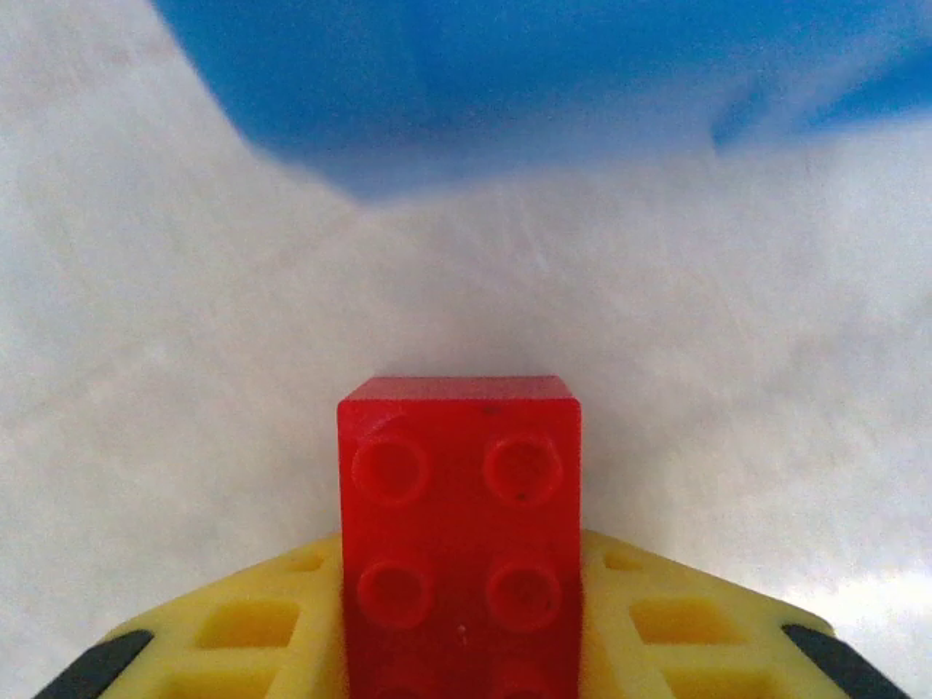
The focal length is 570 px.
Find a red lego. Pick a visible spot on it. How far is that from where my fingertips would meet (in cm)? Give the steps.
Where the fingertips would meet: pixel (462, 567), depth ~ 9.3 cm
Red lego: pixel (460, 466), depth ~ 7.0 cm
Forward = object depth - fingertip depth = 7.0 - 9.3 = -2.3 cm
Right of the fingertips ~ 0.0 cm
Down from the fingertips ~ -2.1 cm
Total distance = sqrt(forward**2 + right**2 + down**2) = sqrt((-2.3)**2 + 0.0**2 + (-2.1)**2) = 3.1 cm
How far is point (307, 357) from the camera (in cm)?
9.4
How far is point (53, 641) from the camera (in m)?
0.10
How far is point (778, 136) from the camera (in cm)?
8.4
